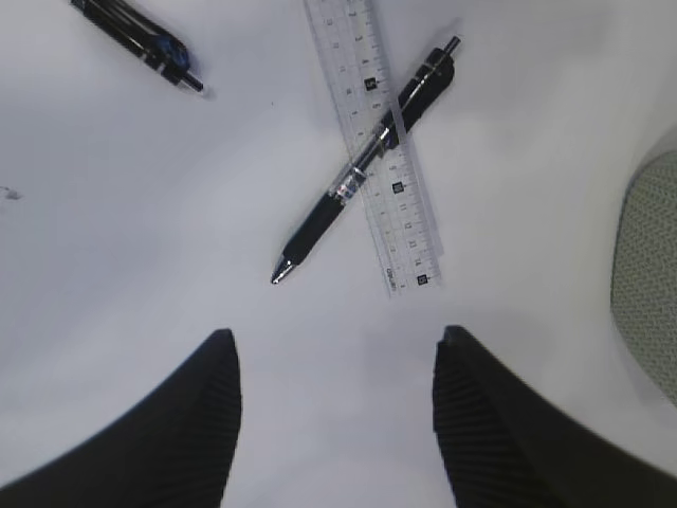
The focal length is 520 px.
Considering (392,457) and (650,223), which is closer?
(650,223)

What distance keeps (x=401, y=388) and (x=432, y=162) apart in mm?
138

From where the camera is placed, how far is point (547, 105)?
268 millimetres

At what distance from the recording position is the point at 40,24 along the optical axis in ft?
0.693

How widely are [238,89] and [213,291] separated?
0.102 m

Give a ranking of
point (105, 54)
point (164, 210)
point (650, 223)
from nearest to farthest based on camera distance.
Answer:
point (105, 54) → point (164, 210) → point (650, 223)

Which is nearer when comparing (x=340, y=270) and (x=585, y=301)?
(x=340, y=270)

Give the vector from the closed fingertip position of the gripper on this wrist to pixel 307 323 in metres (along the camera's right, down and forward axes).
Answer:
(-0.017, 0.024, 0.163)

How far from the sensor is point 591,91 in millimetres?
270

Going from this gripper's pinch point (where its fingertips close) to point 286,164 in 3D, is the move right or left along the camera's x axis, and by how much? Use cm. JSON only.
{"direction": "left", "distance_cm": 2.5}

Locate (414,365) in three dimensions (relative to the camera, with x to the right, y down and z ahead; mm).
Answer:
(44, 78, 309)

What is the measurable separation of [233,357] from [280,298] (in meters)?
0.170

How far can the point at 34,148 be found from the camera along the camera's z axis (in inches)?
8.93

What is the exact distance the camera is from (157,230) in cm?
25.0

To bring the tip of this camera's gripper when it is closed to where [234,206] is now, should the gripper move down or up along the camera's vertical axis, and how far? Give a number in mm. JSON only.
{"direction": "up", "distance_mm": 39}

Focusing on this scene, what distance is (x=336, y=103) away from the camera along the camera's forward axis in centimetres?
24.5

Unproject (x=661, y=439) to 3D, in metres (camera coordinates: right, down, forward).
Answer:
(0.231, 0.148, 0.376)

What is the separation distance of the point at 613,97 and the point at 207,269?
0.228 m

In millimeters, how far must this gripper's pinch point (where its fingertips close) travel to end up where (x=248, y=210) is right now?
146

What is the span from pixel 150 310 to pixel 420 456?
0.635 feet

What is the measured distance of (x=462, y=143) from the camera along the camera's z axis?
0.266m

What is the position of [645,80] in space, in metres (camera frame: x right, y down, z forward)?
(0.160, -0.080, 0.275)

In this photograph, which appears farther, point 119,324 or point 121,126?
point 119,324

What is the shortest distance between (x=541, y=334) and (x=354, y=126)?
0.579 feet

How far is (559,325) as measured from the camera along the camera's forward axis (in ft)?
1.050

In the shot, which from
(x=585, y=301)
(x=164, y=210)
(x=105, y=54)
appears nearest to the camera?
(x=105, y=54)

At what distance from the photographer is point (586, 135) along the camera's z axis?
0.914 feet
